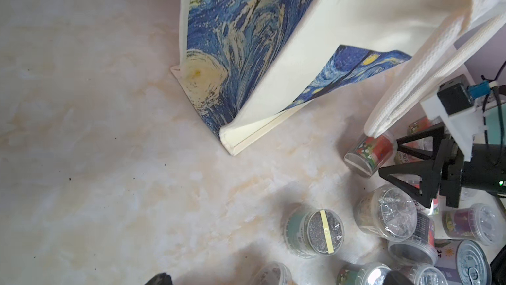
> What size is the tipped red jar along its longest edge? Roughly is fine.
90 mm
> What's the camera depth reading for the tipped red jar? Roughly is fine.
359 mm
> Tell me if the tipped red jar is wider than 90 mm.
Nope
